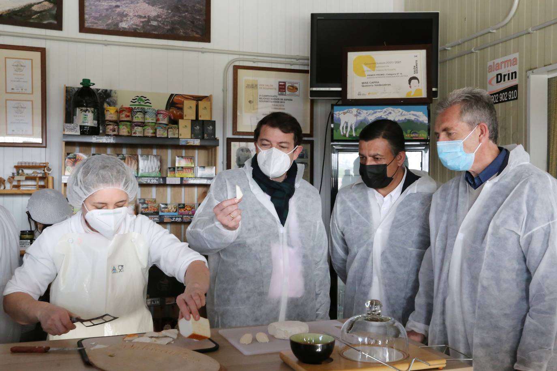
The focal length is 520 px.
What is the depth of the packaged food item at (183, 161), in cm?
428.5
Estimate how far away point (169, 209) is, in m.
4.273
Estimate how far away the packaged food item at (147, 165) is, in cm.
420.3
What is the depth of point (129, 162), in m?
4.168
